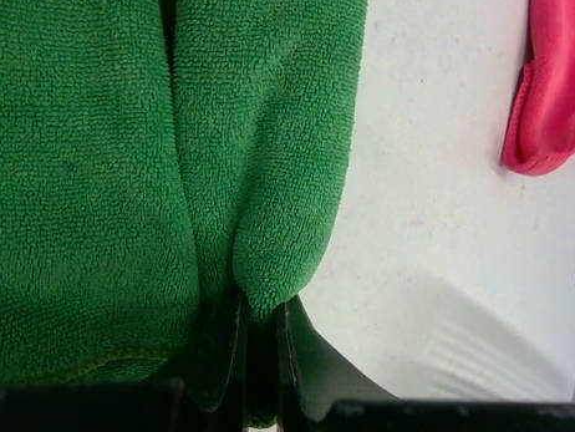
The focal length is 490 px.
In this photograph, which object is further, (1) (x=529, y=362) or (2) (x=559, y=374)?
(2) (x=559, y=374)

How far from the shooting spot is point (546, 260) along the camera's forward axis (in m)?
0.409

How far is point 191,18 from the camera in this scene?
0.130 meters

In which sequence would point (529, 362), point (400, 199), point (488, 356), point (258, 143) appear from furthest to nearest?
point (529, 362), point (488, 356), point (400, 199), point (258, 143)

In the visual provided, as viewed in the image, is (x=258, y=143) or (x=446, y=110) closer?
(x=258, y=143)

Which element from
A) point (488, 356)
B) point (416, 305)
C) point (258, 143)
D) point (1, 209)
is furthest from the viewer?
point (488, 356)

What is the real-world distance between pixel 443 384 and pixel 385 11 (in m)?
0.216

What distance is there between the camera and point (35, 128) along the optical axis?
11.6 cm

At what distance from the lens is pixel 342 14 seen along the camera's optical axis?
0.458 feet

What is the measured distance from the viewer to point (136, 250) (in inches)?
5.09

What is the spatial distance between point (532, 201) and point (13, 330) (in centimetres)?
36.1

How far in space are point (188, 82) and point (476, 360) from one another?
0.940 ft

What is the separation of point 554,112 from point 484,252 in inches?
3.96

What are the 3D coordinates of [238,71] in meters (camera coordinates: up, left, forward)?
(0.039, 0.013, 0.133)

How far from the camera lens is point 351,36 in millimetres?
141

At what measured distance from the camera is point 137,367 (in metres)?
0.132

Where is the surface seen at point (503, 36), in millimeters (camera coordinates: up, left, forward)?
(111, -133, 312)

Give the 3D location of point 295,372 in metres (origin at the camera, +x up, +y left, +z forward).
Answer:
(-0.027, -0.001, 0.084)

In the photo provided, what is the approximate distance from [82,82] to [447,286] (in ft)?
0.778

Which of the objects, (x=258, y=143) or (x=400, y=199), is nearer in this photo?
(x=258, y=143)

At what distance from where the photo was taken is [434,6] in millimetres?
254

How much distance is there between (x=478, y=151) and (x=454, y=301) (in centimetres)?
9.3

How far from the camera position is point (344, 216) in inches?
8.56
